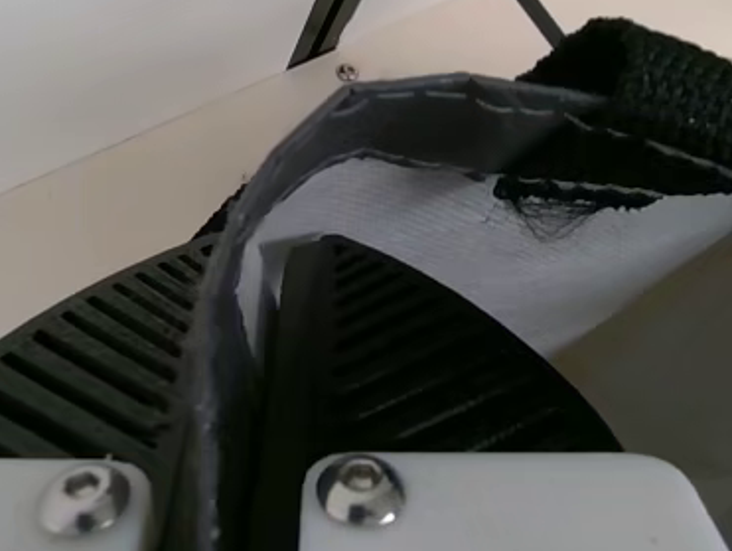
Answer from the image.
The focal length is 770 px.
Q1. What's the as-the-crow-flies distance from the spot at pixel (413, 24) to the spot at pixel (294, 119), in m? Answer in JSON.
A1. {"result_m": 0.121}

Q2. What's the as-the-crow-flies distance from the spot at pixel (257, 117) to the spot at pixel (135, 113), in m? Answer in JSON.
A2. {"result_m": 0.083}

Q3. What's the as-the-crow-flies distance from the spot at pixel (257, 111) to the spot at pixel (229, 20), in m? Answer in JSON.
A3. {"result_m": 0.093}

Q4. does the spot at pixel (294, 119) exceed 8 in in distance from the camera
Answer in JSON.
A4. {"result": true}

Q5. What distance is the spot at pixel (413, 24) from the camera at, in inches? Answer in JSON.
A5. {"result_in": 20.6}

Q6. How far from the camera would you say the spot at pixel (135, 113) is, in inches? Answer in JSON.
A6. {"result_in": 15.8}

